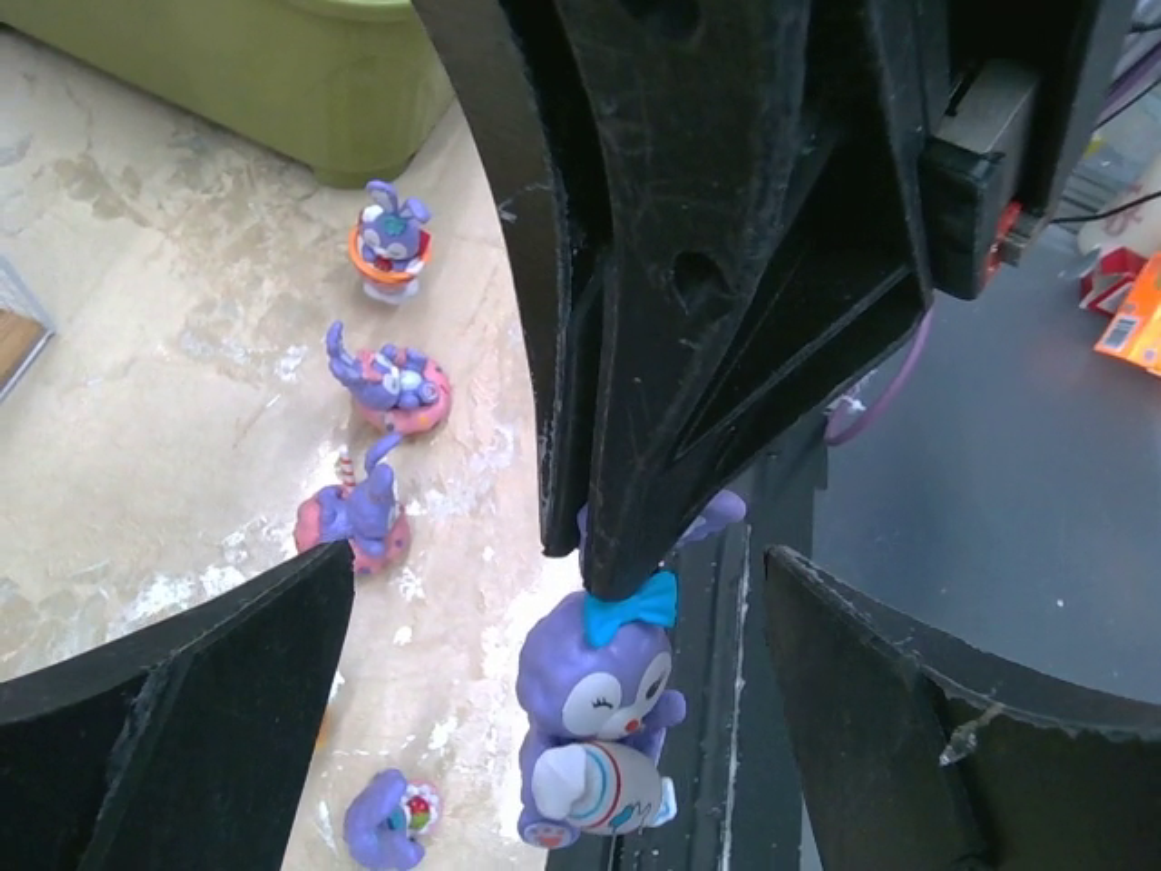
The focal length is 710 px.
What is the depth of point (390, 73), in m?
0.43
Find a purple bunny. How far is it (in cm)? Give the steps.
Location: (389, 222)
Opposite edges: (360, 219), (422, 234)
Size in pixels = sqrt((422 - 360)^2 + (234 - 219)^2) = 64 px
Physical size ≈ 3.8 cm
Depth = focal length * physical size / size in pixels = 710 * 3.8 / 64 = 42.2 cm
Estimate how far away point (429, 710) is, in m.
0.40
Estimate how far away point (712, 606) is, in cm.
47.0
